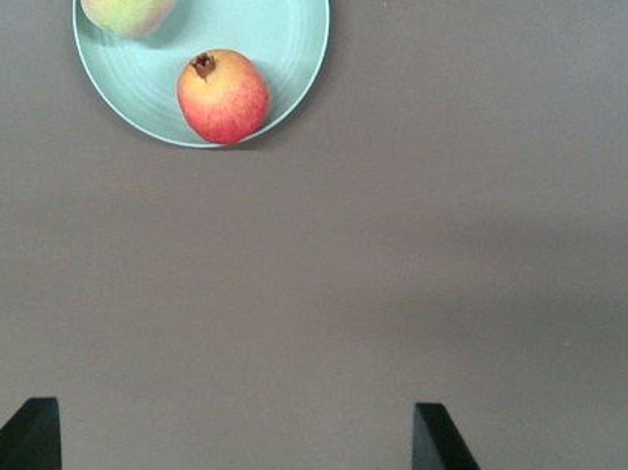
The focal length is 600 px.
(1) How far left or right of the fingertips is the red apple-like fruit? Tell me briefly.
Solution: It's 3.2 cm left.
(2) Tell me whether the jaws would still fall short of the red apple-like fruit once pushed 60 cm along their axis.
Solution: No.
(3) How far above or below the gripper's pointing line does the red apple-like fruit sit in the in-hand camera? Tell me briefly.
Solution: Moving 10.2 cm up aligns it.
